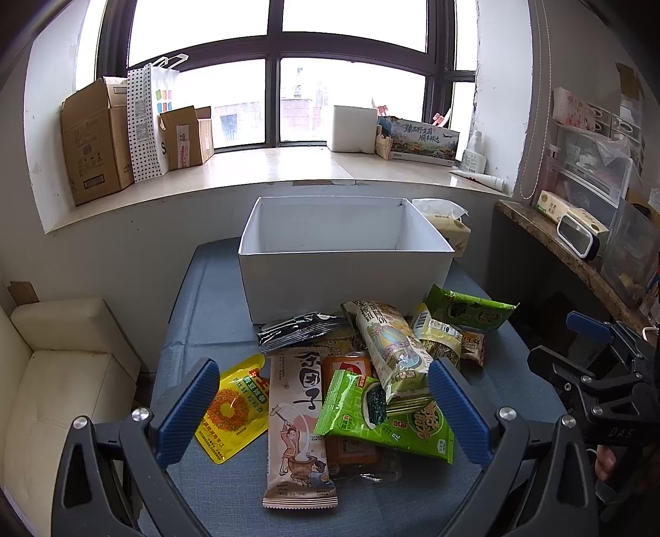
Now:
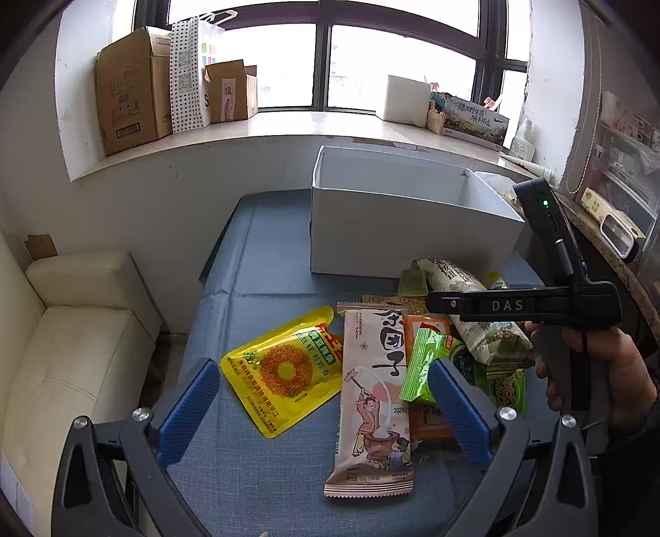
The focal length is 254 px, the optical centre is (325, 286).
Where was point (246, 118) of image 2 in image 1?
[200, 163]
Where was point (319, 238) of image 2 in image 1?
[252, 292]
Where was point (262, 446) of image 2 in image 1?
[213, 470]
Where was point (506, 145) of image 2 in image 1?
[458, 158]
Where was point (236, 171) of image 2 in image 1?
[190, 223]
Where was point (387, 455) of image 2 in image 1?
[307, 475]
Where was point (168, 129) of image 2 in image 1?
[130, 178]
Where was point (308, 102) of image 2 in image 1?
[262, 139]
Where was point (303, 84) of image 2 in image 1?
[256, 121]
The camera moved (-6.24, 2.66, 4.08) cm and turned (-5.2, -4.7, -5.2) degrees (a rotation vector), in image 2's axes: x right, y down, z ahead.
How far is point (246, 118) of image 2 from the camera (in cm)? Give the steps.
Match in image 1: (200, 163)
Lens distortion: too large to triangulate
Depth by eye ≈ 64.1 cm
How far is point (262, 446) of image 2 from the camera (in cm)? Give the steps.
Match in image 1: (213, 470)
Lens distortion: too large to triangulate
Depth by eye ≈ 17.9 cm
